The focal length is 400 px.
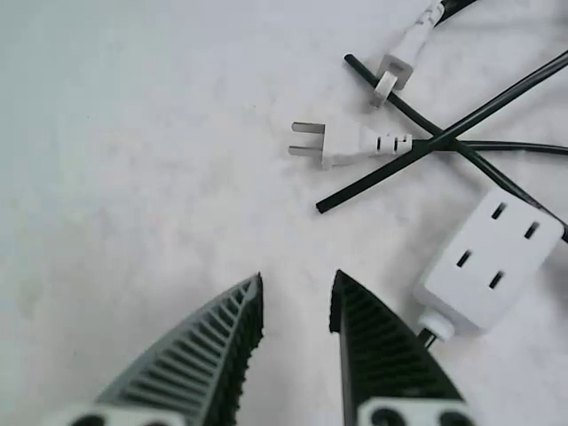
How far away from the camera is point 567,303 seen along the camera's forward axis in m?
0.148

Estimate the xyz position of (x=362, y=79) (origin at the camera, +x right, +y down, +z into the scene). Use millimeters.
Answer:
(39, -67, 202)

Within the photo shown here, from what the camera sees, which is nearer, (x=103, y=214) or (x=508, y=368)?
(x=508, y=368)

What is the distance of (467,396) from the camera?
0.467 ft

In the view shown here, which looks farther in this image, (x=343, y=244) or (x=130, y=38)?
(x=130, y=38)

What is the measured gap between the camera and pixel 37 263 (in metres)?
0.194

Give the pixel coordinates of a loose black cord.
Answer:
[374, 182]

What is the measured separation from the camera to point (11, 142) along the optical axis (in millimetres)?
227

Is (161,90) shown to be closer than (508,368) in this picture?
No

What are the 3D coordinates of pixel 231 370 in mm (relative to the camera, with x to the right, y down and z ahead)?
(-12, 36, 92)

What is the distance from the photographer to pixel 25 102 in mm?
237

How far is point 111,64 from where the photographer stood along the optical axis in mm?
236

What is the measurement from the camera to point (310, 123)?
0.619 feet

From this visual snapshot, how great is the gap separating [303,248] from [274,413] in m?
0.065

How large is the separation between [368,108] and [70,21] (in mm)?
201

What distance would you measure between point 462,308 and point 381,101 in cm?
10.2

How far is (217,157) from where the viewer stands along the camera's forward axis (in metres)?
0.199

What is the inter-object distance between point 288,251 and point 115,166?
10.3cm
